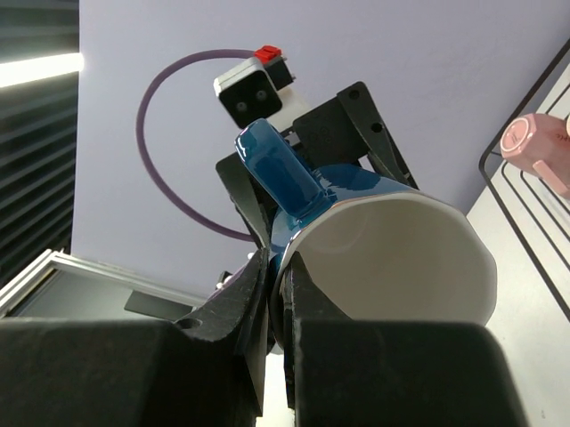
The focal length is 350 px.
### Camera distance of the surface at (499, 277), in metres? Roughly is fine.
0.60 metres

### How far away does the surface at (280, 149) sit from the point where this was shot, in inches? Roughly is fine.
5 inches

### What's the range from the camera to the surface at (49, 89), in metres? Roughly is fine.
2.67 metres

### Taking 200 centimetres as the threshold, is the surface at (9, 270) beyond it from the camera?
yes

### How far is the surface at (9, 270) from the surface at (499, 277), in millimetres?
3336 millimetres

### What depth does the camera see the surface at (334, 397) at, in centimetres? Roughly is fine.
3 centimetres

